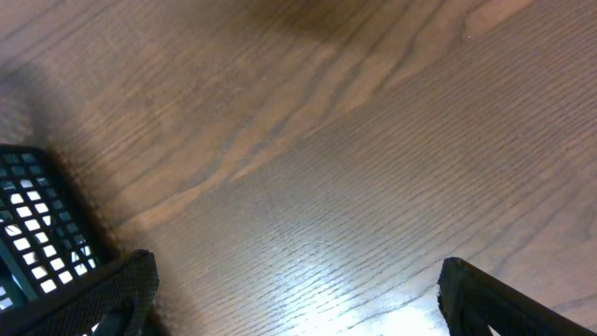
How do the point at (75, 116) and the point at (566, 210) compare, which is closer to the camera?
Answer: Looks like the point at (566, 210).
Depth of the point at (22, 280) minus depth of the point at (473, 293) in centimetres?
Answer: It's 12.5 cm deeper.
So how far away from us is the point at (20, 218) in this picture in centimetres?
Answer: It's 22.9 cm away.
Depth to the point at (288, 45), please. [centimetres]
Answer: 24.9 cm or so.
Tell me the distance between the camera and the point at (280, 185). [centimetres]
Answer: It's about 26.1 cm away.
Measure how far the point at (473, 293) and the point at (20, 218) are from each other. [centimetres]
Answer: I'd say 29.8 cm.
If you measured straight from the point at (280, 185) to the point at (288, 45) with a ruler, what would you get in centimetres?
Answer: ~11.7 cm
